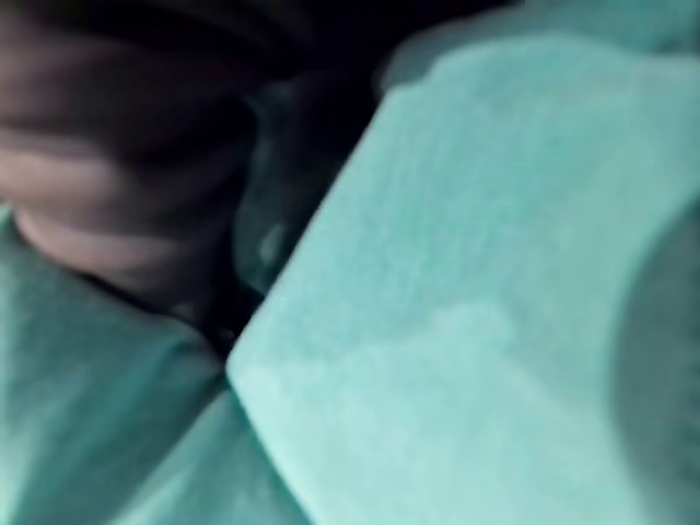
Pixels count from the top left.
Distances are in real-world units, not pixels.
* **direct distance pixel x=569, y=258–pixel x=468, y=289:** 19 millimeters
* **measured depth of pixel x=468, y=289:** 71 millimeters
* **viewer distance to pixel x=373, y=406:** 76 millimeters
* **real distance pixel x=510, y=220 to pixel x=368, y=373:** 44 millimeters
* **range to pixel x=368, y=373:** 77 millimeters
* **depth reading for pixel x=569, y=258:** 64 millimeters
* **pixel x=595, y=76 camera depth:** 66 millimeters
